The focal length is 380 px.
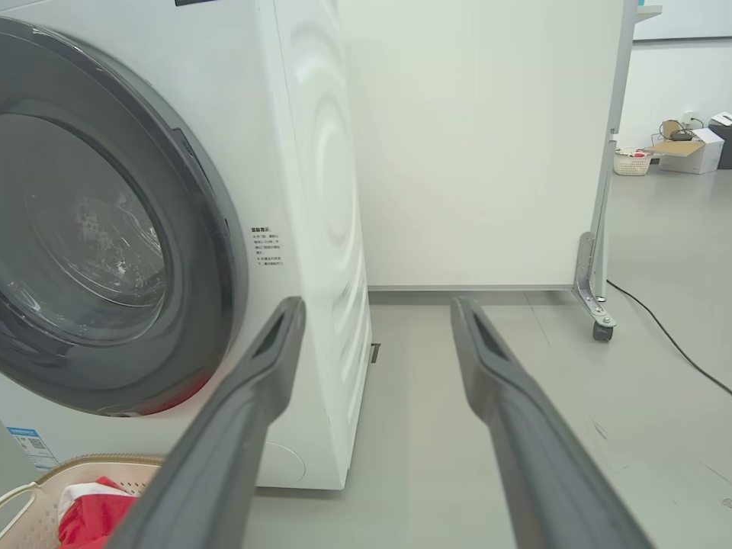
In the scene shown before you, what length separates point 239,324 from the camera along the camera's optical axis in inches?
16.64

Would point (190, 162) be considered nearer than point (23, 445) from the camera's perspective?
Yes

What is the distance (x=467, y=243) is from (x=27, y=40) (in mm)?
911

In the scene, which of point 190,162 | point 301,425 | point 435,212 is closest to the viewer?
point 190,162

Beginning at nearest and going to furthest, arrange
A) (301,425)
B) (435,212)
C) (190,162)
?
1. (190,162)
2. (301,425)
3. (435,212)

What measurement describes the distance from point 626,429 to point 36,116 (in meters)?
0.92

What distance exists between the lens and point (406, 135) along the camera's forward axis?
90.3cm

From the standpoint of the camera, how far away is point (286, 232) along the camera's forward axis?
392mm

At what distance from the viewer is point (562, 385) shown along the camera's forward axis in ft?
2.53

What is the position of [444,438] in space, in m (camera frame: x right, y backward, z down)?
(0.137, -0.672, 0.292)

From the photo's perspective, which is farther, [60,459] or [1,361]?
[60,459]

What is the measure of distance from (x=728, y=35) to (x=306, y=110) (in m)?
3.47

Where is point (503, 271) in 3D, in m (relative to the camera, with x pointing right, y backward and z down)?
(0.371, -1.033, -0.010)

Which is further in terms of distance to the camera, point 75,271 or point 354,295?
point 354,295

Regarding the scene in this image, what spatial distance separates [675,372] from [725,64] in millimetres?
2947

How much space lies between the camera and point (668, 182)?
2.23 metres

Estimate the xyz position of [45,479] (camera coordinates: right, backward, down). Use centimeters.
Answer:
(-44.4, -49.8, 28.4)

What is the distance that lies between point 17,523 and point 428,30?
1.08m

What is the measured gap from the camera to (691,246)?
1.34m

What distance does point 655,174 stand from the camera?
2456 millimetres

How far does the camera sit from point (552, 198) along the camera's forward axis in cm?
93.1

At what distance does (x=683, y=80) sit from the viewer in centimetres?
252.8

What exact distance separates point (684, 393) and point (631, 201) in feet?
5.08
